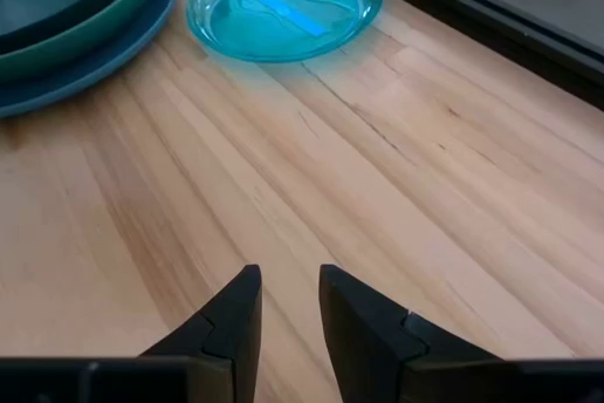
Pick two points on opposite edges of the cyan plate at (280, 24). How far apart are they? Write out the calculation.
True span: about 13.4 cm
Opposite edges: (191, 31), (361, 31)
Span in pixels = 361 - 191 = 170 px
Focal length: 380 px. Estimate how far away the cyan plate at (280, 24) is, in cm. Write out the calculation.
Distance = focal length * true span / span in pixels = 380 * 13.4 / 170 = 30.0 cm
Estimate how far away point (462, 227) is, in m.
0.199
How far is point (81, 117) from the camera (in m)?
0.275
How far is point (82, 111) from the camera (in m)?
0.278
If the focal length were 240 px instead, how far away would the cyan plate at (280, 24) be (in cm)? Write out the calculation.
Distance = focal length * true span / span in pixels = 240 * 13.4 / 170 = 18.9 cm
